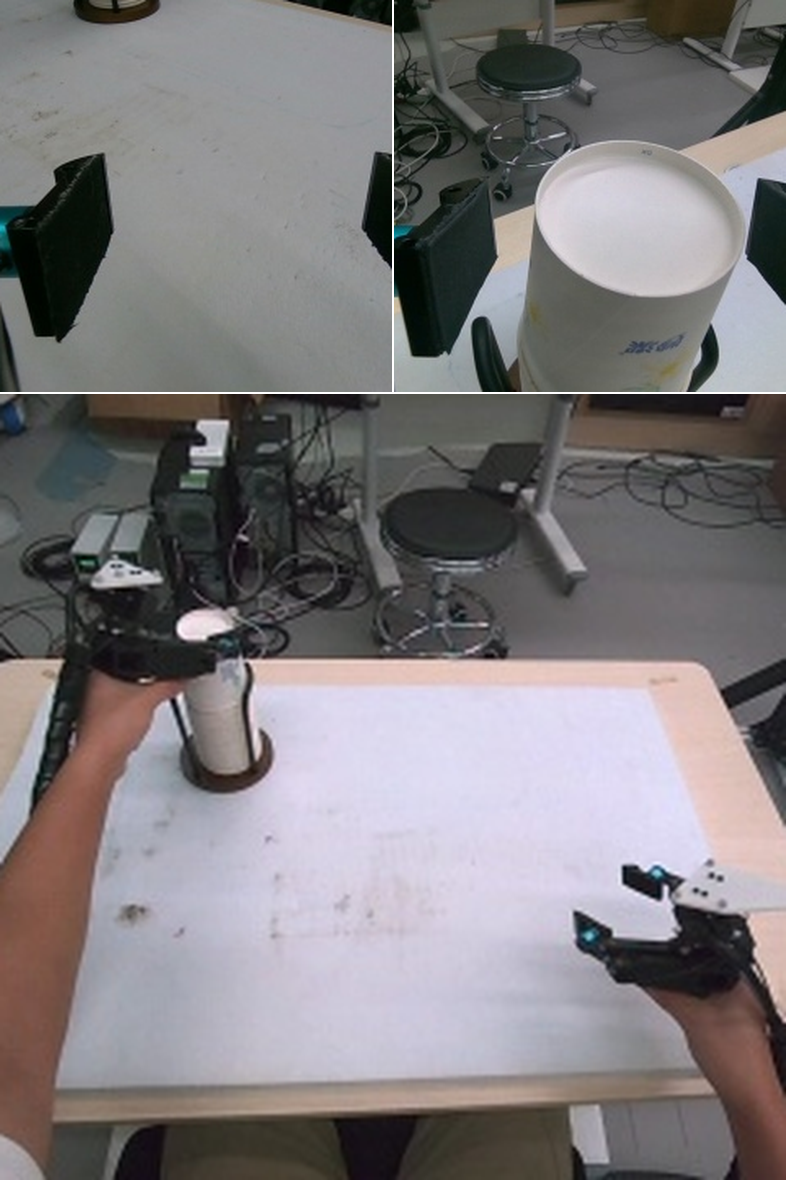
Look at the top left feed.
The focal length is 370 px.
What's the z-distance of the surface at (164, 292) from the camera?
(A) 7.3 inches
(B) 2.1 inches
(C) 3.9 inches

A

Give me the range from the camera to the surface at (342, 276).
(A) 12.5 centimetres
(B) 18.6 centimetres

B

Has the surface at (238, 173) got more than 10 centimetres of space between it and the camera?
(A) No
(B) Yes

B

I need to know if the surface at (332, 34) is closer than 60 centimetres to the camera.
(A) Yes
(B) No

A

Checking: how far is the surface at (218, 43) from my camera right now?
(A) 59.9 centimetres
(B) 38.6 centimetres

B

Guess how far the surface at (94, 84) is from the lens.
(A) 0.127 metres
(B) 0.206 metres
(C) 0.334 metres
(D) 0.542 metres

C

